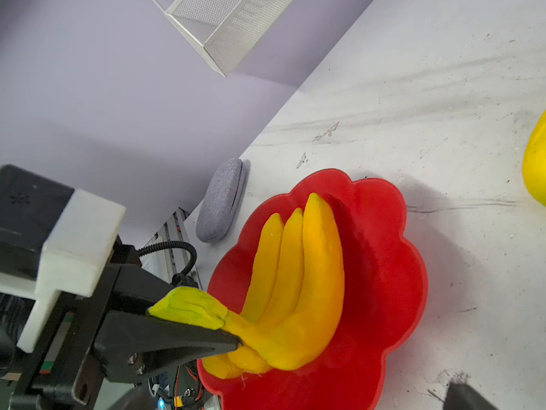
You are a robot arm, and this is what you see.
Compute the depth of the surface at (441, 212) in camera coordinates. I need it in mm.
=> Around 286 mm.
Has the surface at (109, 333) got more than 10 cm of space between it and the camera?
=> yes
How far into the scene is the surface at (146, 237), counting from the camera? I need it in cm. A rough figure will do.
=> 71 cm.
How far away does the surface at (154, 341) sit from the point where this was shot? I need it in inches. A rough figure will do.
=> The surface at (154, 341) sits about 7 in away.
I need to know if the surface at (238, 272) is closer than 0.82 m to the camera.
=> yes
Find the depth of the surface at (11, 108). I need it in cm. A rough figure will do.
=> Around 53 cm.
